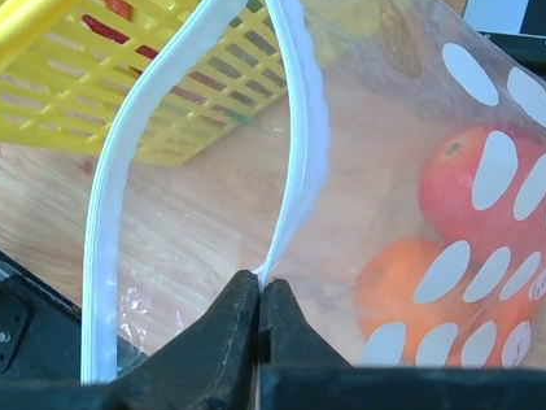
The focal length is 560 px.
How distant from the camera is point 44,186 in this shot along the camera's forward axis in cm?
54.5

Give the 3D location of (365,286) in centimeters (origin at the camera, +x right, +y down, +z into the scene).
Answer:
(2.7, 2.4, 16.3)

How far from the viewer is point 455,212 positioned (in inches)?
7.48

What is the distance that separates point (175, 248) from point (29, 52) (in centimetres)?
22.9

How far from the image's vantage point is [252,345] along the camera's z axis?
10.4 centimetres

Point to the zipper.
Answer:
(301,104)

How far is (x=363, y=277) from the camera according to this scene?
0.532 ft

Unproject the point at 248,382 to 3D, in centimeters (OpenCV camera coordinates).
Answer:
(-0.4, 3.1, 9.6)

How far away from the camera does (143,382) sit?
78 millimetres

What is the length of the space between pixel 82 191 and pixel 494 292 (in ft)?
1.312

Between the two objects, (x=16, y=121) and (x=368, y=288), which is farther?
(x=16, y=121)

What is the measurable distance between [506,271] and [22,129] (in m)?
0.267

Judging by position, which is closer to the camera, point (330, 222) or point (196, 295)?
point (330, 222)

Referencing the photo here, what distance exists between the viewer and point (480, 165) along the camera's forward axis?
19.4 cm

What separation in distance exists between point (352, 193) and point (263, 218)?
28.1 cm

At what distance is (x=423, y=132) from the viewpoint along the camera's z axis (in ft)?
0.557

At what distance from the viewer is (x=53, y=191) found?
21.24 inches

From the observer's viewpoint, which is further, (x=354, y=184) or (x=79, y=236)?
(x=79, y=236)
